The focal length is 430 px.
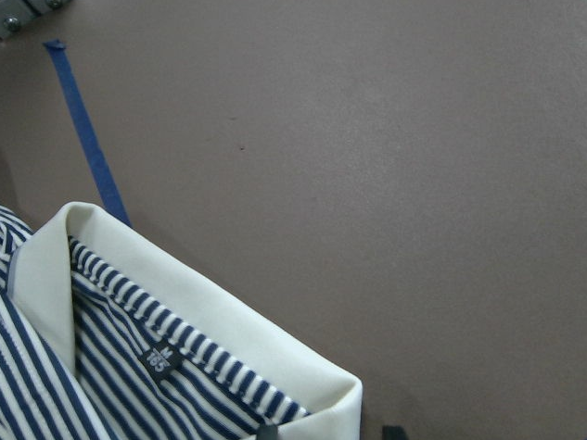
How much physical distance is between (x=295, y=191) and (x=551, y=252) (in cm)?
11.3

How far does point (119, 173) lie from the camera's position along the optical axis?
238mm

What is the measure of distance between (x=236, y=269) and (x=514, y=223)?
123mm

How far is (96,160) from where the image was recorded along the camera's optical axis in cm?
24.5

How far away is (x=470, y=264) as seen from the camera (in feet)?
0.584

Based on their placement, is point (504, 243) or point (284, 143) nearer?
point (504, 243)

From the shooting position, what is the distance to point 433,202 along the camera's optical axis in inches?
7.59

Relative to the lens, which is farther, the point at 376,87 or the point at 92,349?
the point at 376,87

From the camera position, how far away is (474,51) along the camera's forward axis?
8.74 inches

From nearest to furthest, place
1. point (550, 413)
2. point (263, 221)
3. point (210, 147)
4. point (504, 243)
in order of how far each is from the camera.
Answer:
point (550, 413) < point (504, 243) < point (263, 221) < point (210, 147)

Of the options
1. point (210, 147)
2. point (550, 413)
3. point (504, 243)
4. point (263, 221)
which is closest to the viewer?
point (550, 413)

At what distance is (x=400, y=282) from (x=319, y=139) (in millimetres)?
84

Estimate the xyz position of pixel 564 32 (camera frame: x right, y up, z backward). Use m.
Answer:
(0.137, 0.095, -0.215)

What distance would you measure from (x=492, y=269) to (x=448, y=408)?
5.8cm

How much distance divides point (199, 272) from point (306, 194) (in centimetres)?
6.3

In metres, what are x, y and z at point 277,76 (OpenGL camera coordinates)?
(-0.009, 0.082, -0.244)

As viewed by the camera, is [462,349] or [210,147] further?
[210,147]

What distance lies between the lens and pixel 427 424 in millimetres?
157

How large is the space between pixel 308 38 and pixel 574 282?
0.608 feet

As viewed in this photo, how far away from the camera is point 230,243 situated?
8.10 inches

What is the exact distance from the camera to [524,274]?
17.2 centimetres

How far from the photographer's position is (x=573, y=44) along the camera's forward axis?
211 millimetres

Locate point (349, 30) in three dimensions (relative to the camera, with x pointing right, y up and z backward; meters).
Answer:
(0.032, 0.110, -0.246)
